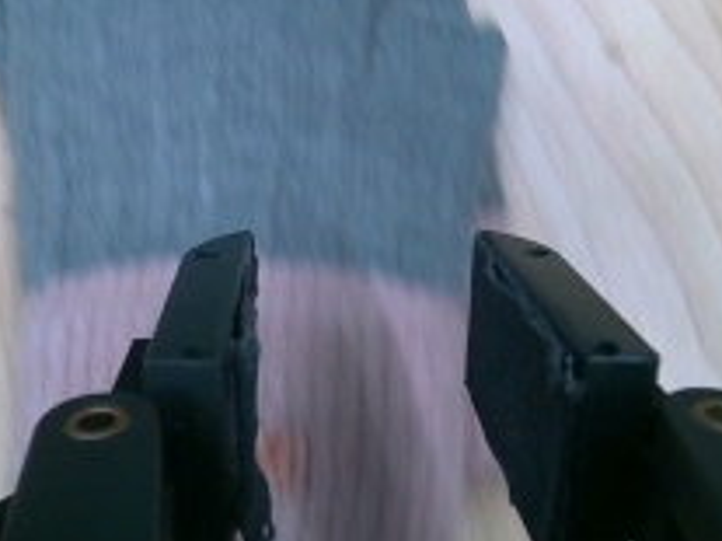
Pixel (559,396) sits 7.4 cm from the camera.
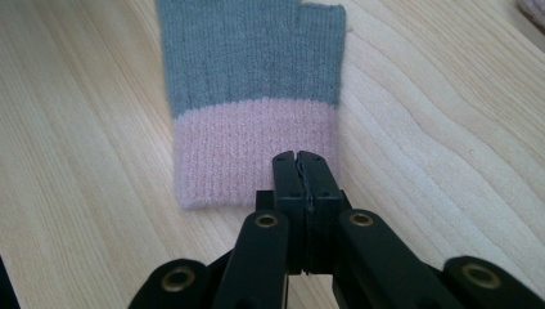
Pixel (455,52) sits 15.0 cm from the camera.
